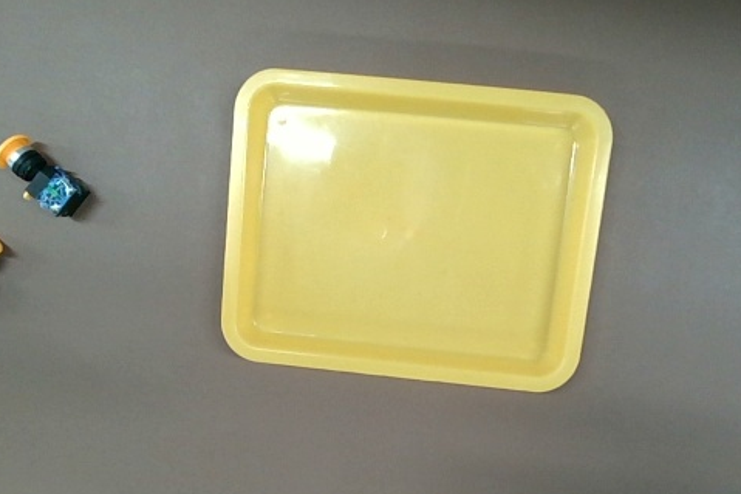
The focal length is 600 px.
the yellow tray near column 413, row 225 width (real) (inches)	13
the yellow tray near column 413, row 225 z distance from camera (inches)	22
